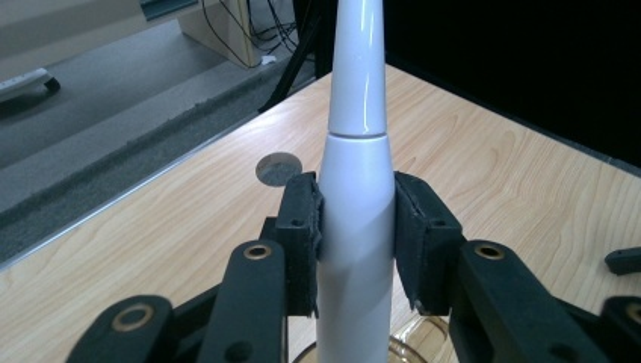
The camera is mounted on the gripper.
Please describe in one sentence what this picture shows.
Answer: A black two-jawed gripper holds a smooth white tapered object upright over a light wood-grain table, with a grey floor and some cables visible in the background.
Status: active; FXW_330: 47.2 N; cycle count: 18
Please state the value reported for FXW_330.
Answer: The value reported for FXW_330 is 47.2 N.
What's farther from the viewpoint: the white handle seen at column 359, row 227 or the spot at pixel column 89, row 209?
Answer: the spot at pixel column 89, row 209
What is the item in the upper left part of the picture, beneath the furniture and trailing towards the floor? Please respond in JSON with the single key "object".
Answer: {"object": "dark cables"}
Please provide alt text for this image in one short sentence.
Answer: A black gripper grasps a glossy white tapered object above a wooden table.
